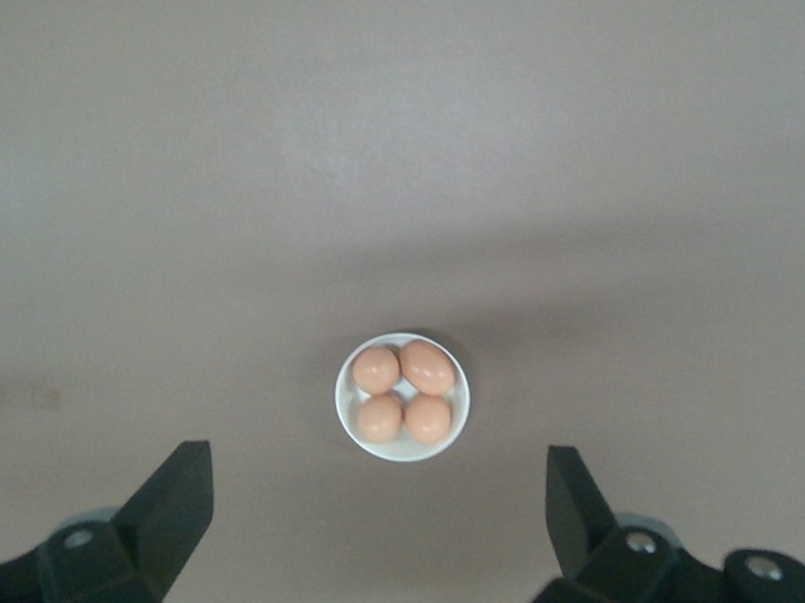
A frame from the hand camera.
Input: Is the brown egg at (x=426, y=366) leftwards compared to the claw?
Output: No
Input: Forward gap along the gripper's axis between gripper tips and the brown egg at (x=426, y=366) (metres)?
Output: Approx. 0.336 m
Input: How far to go forward till I'm level with the bowl at (x=404, y=448) (metres)?
Output: Approx. 0.341 m
